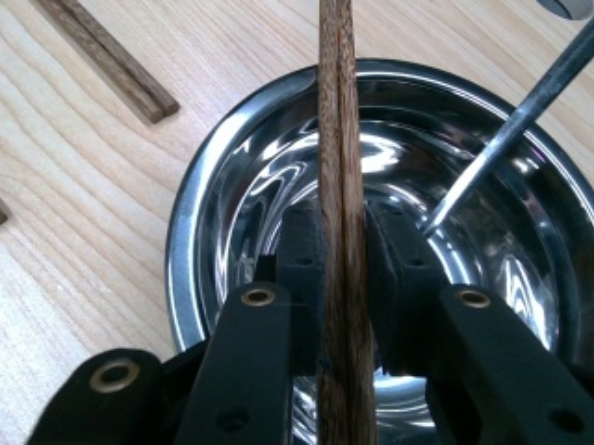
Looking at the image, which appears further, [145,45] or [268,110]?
[145,45]

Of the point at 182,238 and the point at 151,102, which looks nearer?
the point at 182,238

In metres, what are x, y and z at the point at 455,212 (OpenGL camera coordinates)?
(0.061, 0.004, -0.152)

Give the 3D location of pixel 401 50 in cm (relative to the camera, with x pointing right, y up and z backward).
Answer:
(5.5, 9.0, -21.0)

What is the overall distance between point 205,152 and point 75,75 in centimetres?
10.1

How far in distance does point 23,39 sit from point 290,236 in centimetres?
16.5

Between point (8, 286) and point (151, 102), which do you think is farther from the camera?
point (151, 102)

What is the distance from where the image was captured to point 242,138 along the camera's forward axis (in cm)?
11.6

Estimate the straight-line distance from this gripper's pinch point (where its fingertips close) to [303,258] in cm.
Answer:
3.4

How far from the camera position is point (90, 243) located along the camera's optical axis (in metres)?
0.15

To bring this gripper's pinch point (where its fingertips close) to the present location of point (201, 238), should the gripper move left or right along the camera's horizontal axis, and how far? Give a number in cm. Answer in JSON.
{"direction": "left", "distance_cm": 3.7}

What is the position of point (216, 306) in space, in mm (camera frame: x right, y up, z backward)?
(-20, -21, -102)

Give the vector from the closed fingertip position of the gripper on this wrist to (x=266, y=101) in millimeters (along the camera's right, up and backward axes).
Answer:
(-21, 45, -9)

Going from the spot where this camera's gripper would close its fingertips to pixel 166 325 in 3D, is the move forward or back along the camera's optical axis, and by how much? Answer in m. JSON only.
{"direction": "forward", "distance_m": 0.030}

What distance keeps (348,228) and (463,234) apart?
0.246ft

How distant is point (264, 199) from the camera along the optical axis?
13.0cm

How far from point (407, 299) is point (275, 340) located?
1.09 inches

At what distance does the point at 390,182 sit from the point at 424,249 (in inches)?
3.08

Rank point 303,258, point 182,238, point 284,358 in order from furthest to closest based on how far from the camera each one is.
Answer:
point 182,238 > point 303,258 > point 284,358

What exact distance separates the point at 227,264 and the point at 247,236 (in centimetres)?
1.2

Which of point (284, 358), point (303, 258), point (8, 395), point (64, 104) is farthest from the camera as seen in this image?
point (64, 104)

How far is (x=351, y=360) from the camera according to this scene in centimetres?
8.8

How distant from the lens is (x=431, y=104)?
0.457 feet

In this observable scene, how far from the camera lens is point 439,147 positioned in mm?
148

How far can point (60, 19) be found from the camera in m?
0.18

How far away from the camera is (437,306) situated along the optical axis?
71 mm

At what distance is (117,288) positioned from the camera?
5.65 inches
